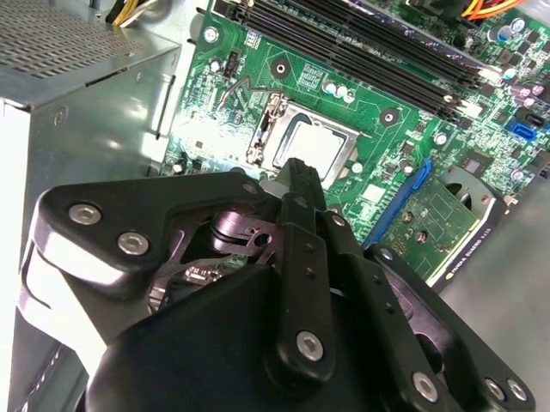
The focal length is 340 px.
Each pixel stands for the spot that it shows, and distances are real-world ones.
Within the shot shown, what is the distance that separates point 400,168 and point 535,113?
3.35 inches

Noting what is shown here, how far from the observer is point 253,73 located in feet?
0.663

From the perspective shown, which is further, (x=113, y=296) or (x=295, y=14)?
(x=295, y=14)

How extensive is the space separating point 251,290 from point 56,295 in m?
0.042

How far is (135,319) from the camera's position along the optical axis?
67 mm

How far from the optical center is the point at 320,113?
211 mm

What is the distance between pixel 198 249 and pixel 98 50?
0.088 m

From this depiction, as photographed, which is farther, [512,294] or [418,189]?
[512,294]

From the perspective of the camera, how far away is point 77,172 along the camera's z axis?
0.111 meters

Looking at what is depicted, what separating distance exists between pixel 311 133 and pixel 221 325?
0.166 m

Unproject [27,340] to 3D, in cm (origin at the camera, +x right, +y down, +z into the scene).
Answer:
(-8.7, 4.8, 11.8)

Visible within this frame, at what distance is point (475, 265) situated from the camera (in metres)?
0.272

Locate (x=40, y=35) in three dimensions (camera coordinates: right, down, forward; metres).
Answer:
(-0.081, -0.058, 0.116)

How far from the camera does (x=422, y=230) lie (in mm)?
206

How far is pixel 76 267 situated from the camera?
67 mm

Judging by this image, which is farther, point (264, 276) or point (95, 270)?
point (264, 276)

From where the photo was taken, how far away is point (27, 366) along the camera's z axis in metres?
0.128

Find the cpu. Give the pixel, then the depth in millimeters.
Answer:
(310,145), 219 millimeters
